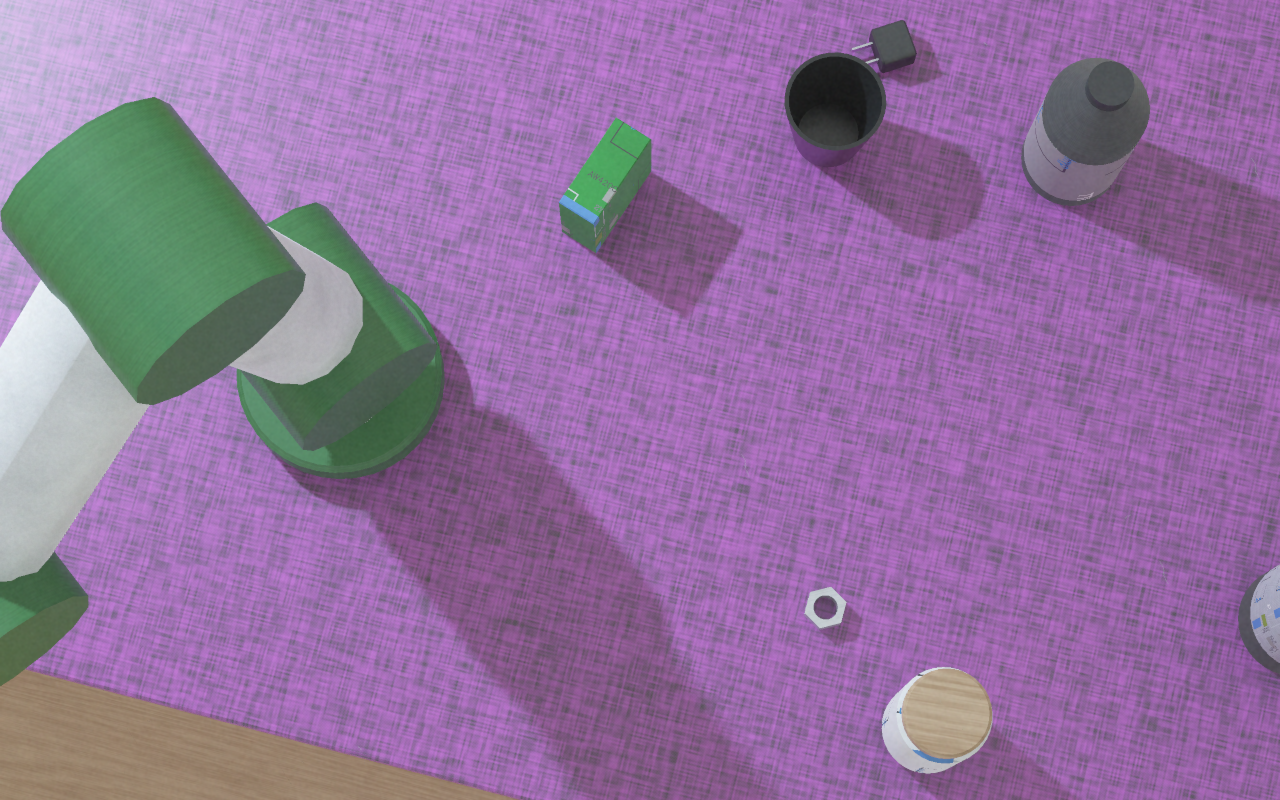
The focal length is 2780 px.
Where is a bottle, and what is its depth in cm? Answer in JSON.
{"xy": [1085, 131], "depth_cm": 183.5}
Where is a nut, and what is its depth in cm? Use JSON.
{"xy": [834, 598], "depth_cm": 190.6}
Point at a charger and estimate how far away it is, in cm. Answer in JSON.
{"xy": [890, 46], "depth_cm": 197.0}
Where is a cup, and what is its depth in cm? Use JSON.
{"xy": [834, 107], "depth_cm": 198.2}
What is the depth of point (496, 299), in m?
1.960
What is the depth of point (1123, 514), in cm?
193.0
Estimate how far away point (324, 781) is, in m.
2.790
